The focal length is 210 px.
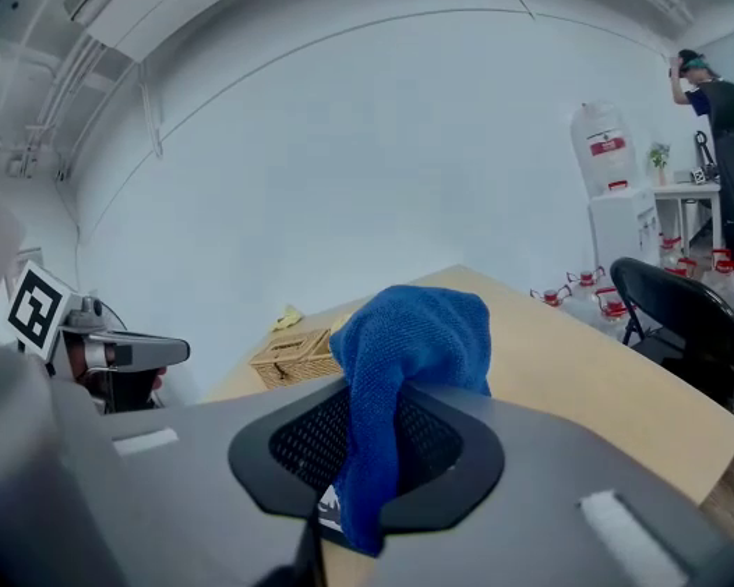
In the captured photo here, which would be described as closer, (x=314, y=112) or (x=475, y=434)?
(x=475, y=434)

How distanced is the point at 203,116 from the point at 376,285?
1.403 meters

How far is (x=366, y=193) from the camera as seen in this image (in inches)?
34.43

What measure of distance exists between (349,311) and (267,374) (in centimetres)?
47.9

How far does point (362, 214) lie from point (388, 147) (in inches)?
13.04

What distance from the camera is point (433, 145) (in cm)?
79.1

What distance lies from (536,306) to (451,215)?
24.07 inches

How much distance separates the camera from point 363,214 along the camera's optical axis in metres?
0.901

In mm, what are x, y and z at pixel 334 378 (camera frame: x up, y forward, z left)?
(-42, 100, 16)

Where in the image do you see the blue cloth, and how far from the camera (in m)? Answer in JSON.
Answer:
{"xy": [408, 340], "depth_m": 0.095}

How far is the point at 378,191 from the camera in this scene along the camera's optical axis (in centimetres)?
86.9

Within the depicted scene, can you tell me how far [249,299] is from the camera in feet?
3.476

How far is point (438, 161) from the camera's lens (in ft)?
2.655

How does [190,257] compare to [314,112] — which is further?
[190,257]

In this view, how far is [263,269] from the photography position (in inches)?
39.67

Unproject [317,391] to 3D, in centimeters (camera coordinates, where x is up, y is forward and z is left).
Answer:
(-4.2, 8.6, 2.1)

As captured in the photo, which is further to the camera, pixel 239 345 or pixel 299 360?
pixel 239 345

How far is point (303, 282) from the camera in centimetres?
101.0
